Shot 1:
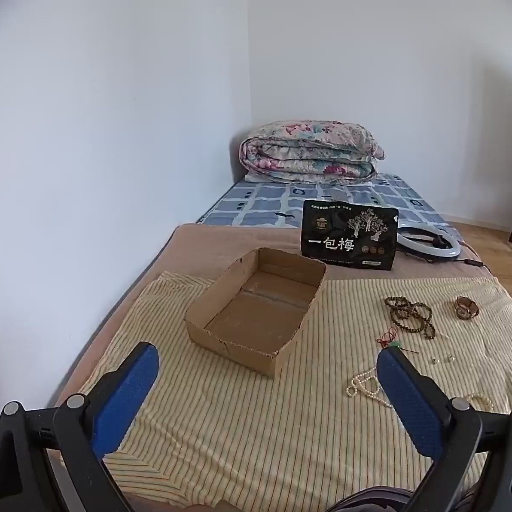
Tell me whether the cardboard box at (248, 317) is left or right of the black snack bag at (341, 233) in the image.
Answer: Left.
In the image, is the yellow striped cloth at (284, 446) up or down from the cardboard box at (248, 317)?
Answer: Down.
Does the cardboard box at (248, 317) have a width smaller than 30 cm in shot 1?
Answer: Yep.
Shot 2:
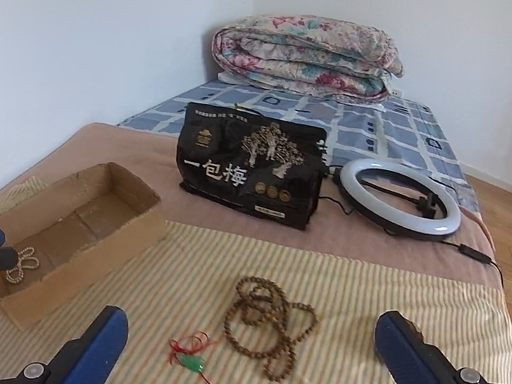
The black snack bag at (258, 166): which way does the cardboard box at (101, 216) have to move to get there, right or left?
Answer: Right.
